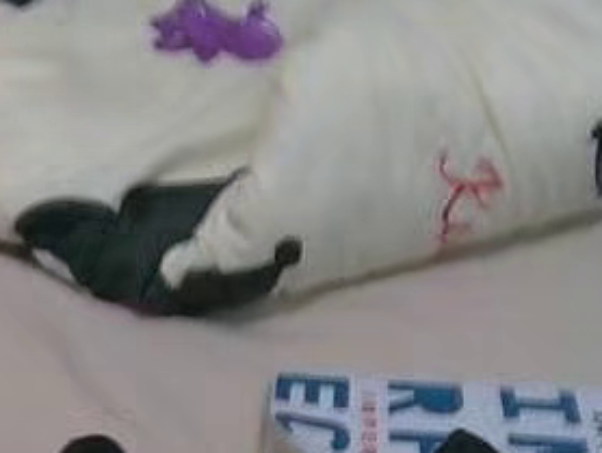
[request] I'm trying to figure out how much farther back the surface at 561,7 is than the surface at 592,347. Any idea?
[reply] approx. 7.6 cm
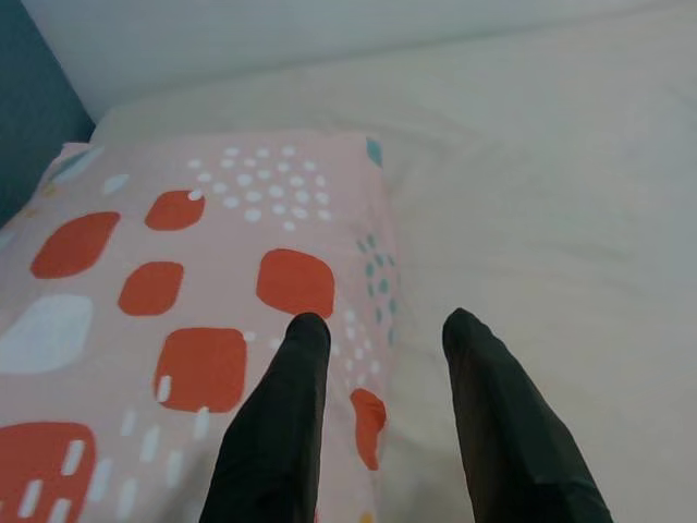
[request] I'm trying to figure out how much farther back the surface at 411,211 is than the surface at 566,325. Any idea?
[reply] approx. 10.6 cm
